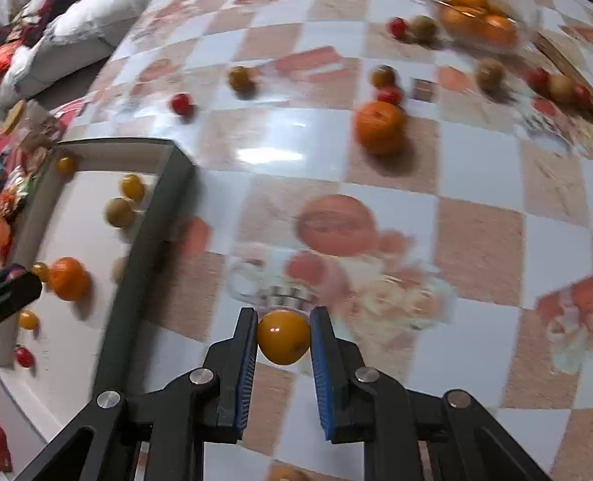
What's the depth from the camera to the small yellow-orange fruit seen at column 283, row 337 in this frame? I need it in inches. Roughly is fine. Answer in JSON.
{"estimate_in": 4}
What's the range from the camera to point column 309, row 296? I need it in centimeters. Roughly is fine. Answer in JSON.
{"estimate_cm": 19}
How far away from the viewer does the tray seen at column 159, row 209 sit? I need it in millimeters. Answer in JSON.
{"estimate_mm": 212}
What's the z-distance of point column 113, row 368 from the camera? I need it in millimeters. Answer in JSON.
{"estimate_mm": 186}
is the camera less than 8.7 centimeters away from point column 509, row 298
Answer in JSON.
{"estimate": false}
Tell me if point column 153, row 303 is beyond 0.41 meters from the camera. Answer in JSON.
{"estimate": false}
